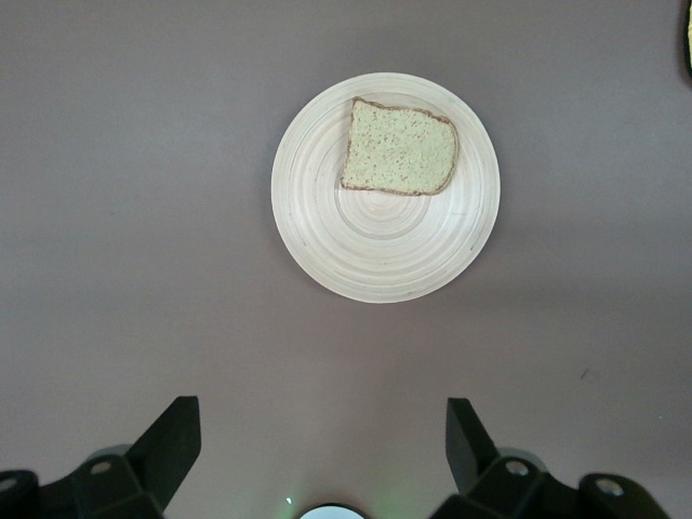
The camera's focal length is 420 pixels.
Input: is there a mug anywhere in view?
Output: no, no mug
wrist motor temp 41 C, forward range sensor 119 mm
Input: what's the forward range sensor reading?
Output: 119 mm
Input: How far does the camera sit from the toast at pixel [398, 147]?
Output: about 0.546 m
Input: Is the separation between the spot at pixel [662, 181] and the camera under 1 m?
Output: yes
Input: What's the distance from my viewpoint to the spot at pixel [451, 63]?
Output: about 0.556 m
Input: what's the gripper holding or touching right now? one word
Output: nothing
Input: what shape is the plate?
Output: round, a flat circle
